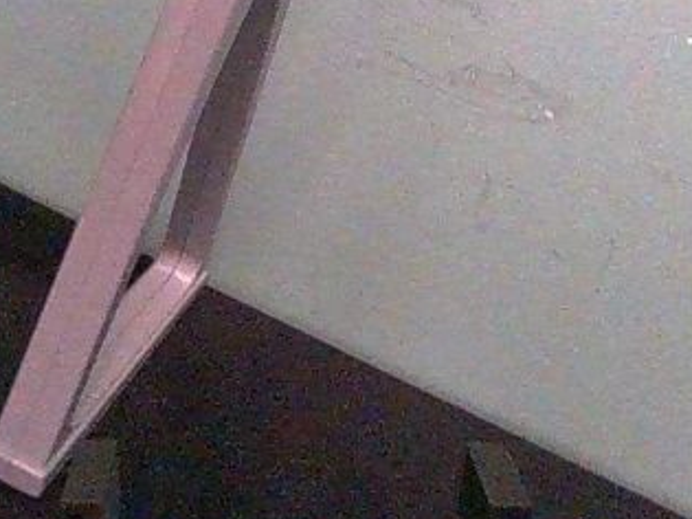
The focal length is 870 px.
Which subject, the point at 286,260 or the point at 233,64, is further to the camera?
the point at 286,260

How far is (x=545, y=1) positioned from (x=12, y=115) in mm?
273

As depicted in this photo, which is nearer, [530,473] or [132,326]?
[132,326]

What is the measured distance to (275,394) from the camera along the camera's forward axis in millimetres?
395

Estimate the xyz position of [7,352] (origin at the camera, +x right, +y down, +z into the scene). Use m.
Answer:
(-0.138, 0.038, 0.345)

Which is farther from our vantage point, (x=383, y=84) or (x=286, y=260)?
(x=286, y=260)

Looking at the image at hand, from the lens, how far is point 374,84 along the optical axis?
398 mm

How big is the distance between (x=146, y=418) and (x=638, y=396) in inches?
9.28

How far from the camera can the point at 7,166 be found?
45.2cm

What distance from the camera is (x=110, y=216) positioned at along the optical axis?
269mm

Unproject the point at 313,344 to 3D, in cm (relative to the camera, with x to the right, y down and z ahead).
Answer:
(-1.7, 4.2, 43.8)

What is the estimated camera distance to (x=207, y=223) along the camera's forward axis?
0.401 m

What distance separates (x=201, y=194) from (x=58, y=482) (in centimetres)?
14.6

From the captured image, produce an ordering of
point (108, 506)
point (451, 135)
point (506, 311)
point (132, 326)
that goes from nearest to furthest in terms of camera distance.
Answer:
point (108, 506) → point (132, 326) → point (451, 135) → point (506, 311)

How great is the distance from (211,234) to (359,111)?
0.090m

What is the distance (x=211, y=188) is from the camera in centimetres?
38.8

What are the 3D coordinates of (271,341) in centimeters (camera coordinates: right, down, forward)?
(-3.7, 4.0, 42.7)

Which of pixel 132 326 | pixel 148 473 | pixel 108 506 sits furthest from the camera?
pixel 132 326

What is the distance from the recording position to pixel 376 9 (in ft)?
1.263

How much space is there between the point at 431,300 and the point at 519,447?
0.083m

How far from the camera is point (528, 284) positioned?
42.2 cm

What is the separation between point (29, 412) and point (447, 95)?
226mm

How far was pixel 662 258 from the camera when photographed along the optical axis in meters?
0.407
